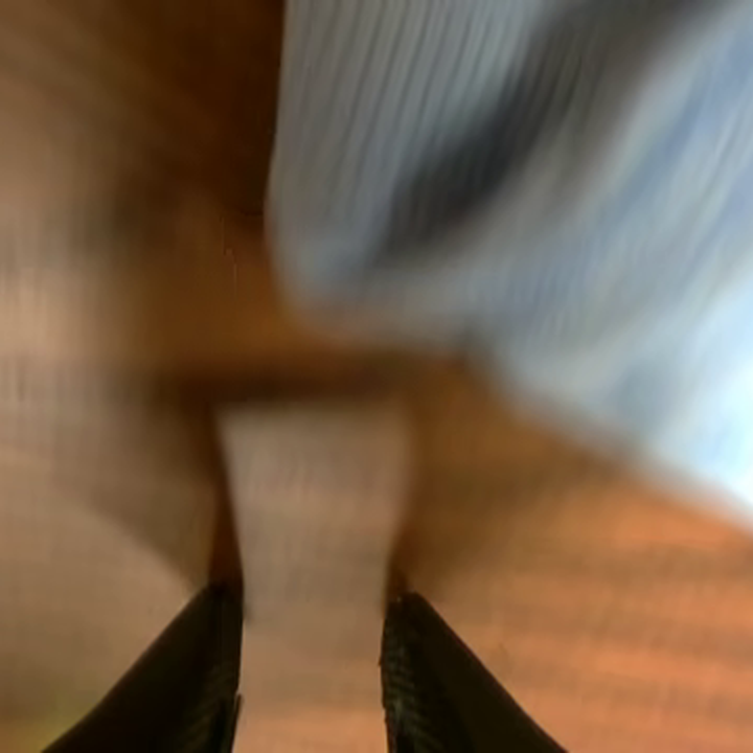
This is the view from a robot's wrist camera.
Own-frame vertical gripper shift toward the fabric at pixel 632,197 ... Up
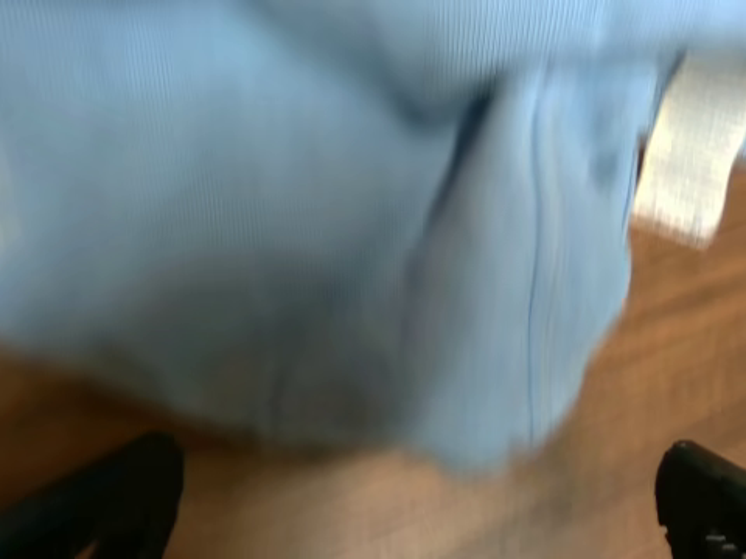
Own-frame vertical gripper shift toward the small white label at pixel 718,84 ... Up
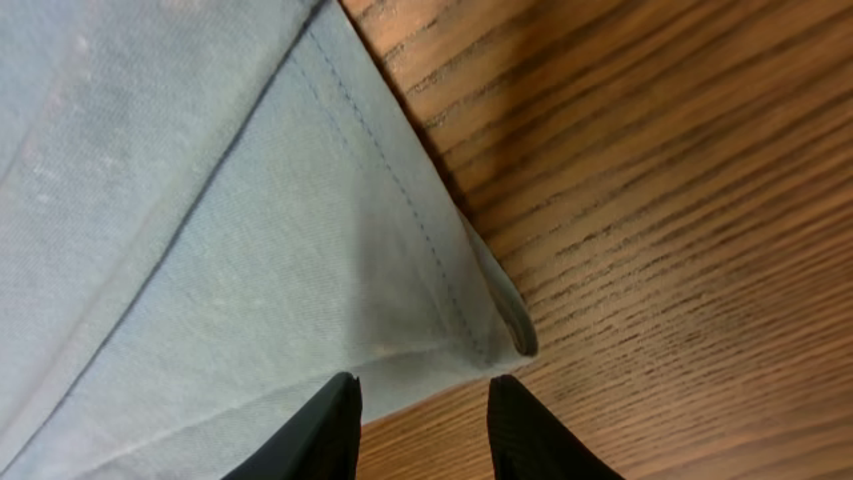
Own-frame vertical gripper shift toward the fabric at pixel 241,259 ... Up
